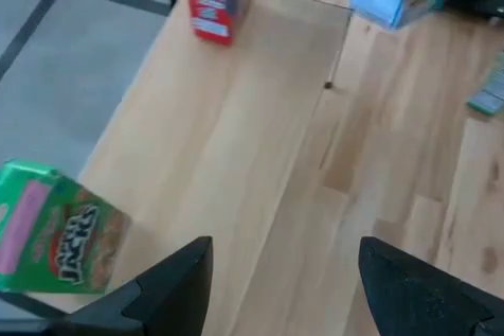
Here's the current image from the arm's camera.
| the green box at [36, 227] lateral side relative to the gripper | Left. |
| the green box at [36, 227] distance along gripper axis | 8.7 cm. |
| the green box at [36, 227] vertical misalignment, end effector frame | Down: 3.3 cm. |
